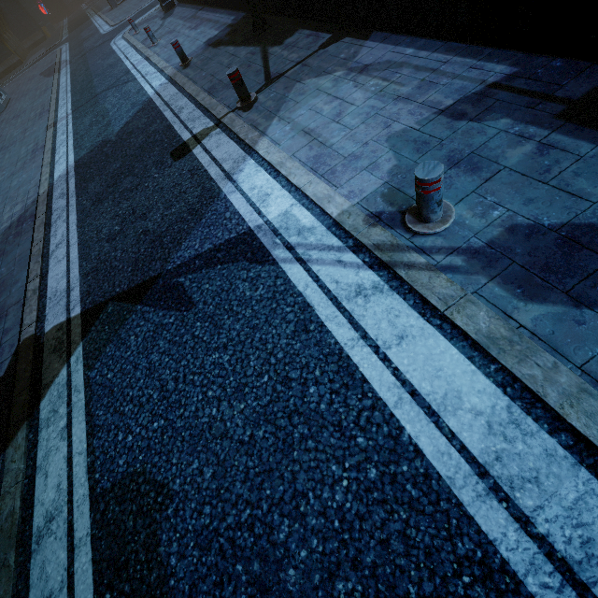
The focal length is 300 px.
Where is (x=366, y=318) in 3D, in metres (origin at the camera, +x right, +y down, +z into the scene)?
(0.62, 0.18, 2.74)

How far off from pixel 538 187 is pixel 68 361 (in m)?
5.73

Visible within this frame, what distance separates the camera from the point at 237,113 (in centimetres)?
598

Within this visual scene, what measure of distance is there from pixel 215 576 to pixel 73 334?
3636 mm

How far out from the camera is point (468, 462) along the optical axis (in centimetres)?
196

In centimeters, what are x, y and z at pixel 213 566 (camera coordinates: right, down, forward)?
(-62, 195, 218)

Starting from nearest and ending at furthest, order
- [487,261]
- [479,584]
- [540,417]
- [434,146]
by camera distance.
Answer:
[479,584], [540,417], [487,261], [434,146]

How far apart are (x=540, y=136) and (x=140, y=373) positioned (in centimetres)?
496

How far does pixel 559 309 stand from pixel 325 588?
2.51 metres

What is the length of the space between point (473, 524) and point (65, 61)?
2999 cm

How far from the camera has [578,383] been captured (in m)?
1.95

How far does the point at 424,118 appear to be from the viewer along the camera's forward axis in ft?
12.7

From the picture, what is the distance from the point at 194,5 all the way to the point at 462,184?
1714 cm

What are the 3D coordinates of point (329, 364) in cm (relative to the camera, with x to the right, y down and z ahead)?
(27, 58, 264)

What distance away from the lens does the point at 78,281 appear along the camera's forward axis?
16.1ft

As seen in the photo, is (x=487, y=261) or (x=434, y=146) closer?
(x=487, y=261)

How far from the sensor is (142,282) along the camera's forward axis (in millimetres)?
4262

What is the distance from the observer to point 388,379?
240cm

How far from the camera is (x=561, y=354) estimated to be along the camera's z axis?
207 centimetres

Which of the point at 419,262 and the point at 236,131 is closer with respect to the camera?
the point at 419,262

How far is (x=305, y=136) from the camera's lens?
4.66 m

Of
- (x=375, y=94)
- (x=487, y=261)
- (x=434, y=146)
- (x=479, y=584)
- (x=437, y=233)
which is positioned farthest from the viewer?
(x=375, y=94)

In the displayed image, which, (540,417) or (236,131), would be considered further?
(236,131)
